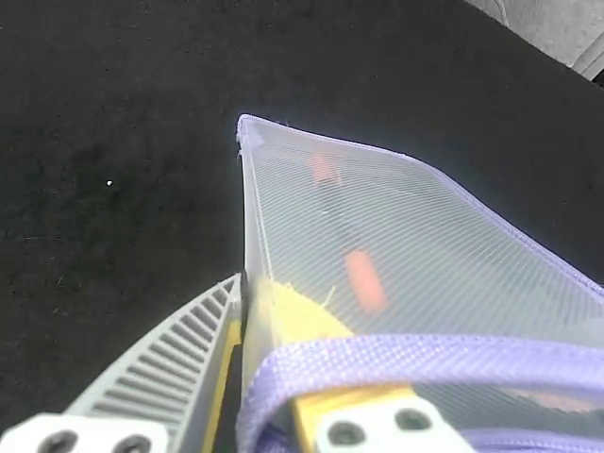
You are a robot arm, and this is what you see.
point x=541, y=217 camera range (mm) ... 297
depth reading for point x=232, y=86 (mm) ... 275
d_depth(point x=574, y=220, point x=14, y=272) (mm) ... 68
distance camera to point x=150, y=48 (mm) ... 271
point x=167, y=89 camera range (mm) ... 267
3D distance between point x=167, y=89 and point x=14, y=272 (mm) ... 136
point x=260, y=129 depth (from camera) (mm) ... 270
